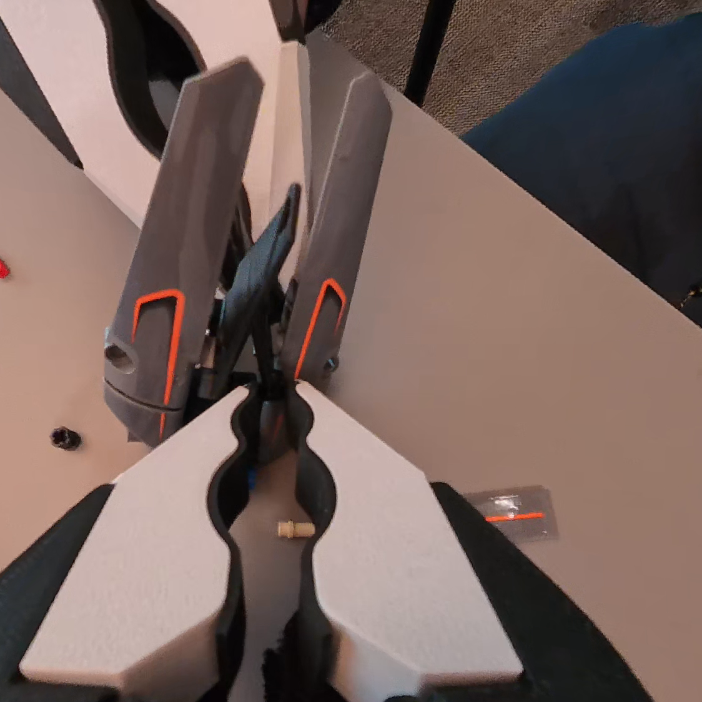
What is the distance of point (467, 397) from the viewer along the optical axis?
0.609 feet

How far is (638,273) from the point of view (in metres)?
0.32

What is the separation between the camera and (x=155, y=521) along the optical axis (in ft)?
0.26

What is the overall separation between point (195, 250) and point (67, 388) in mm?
93

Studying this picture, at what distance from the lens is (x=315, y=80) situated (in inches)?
8.84

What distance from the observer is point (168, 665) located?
0.06m

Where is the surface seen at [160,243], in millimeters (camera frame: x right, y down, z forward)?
(-43, -22, 111)

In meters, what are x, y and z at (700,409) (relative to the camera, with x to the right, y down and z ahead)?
(0.118, 0.024, 0.194)

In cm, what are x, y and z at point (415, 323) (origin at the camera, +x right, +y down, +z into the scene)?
(2.1, -0.7, 19.3)

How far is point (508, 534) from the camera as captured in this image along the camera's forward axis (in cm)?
16.8

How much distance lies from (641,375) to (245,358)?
0.14 meters

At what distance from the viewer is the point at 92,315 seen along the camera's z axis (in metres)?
0.18

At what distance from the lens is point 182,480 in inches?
3.49

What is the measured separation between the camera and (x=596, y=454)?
0.18 meters
